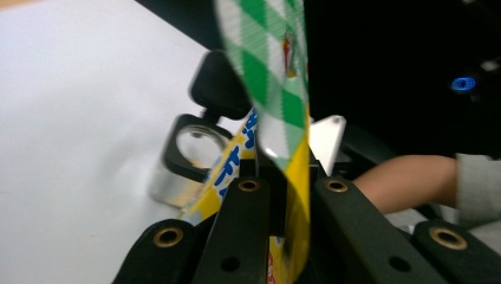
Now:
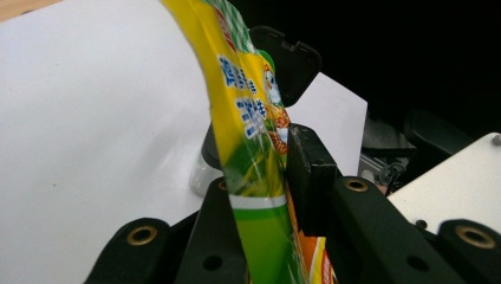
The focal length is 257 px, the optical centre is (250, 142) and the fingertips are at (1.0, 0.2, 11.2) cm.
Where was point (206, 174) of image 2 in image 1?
[165, 181]
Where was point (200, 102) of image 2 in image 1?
[159, 115]
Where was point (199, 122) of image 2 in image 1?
[156, 133]
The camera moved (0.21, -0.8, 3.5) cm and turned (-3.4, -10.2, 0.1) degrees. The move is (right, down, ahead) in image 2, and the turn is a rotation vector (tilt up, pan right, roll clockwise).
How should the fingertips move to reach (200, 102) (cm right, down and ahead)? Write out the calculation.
Match in image 1: (159, 115)
Lens distortion: small
Corrected for the turn = (159, 115) rotated by (3.4, 10.2, -0.1) degrees = (207, 101)
Parallax in x = 207 - 200 = 7 px, too small to triangulate
Depth: about 35.8 cm
Right of the camera = (x - centre x) * depth / focal length = (200 - 250) * 35.8 / 257 = -7.0 cm
Down from the camera = (y - centre y) * depth / focal length = (102 - 142) * 35.8 / 257 = -5.6 cm
Offset = (right, down, depth) - fingertips = (-7.0, -5.6, 35.8) - (1.0, 0.2, 11.2) = (-8.0, -5.8, 24.6) cm
If I closed now, would that point be between the fingertips? no
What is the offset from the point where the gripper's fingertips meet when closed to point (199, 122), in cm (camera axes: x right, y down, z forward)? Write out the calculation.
Match in image 1: (156, 133)
Lens distortion: small
Corrected for the turn = (156, 133) rotated by (3.4, 10.2, -0.1) degrees = (205, 119)
Parallax in x = 205 - 199 = 6 px, too small to triangulate
Depth: about 33.8 cm
Right of the camera = (x - centre x) * depth / focal length = (199 - 250) * 33.8 / 257 = -6.7 cm
Down from the camera = (y - centre y) * depth / focal length = (122 - 142) * 33.8 / 257 = -2.6 cm
Offset = (right, down, depth) - fingertips = (-6.7, -2.6, 33.8) - (1.0, 0.2, 11.2) = (-7.7, -2.8, 22.6) cm
If I closed now, would that point be between the fingertips? no
